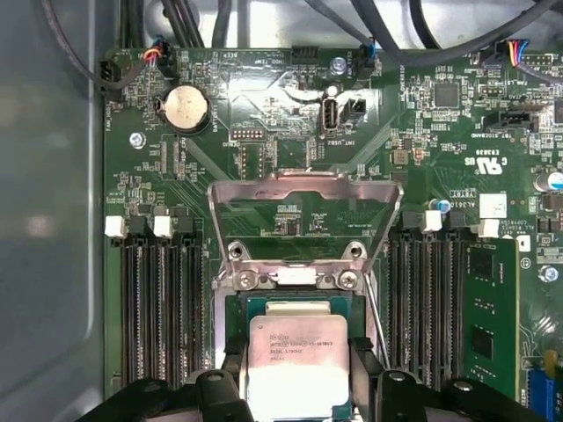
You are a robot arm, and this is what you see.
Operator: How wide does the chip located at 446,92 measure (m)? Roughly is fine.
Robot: About 0.01 metres.
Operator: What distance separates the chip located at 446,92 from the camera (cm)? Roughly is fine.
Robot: About 16 centimetres.
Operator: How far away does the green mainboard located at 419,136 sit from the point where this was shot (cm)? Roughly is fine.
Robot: About 17 centimetres.
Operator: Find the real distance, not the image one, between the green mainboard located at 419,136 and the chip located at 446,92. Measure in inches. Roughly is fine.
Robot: About 1 inch.
